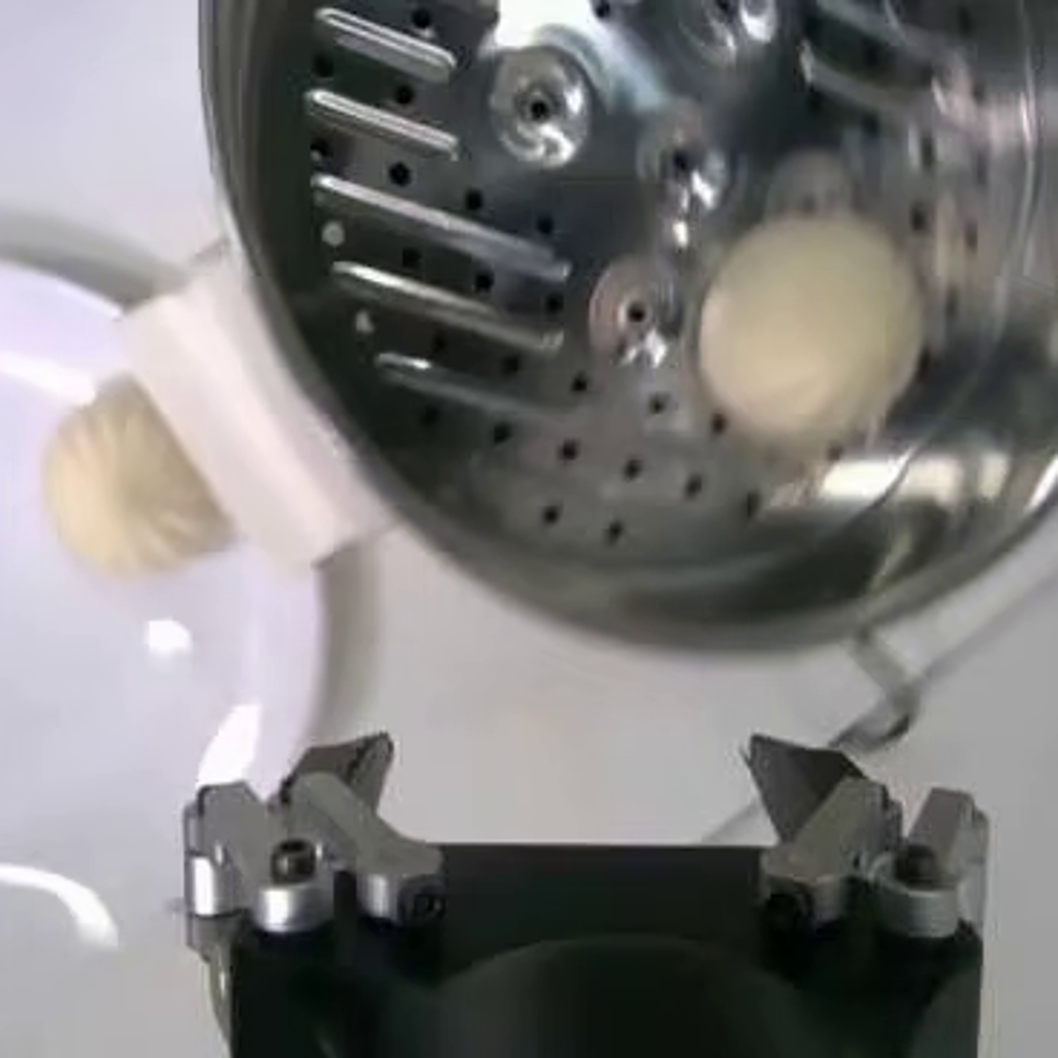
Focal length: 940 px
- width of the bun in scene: 7 centimetres
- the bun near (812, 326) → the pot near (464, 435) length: 12 centimetres
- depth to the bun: 29 centimetres
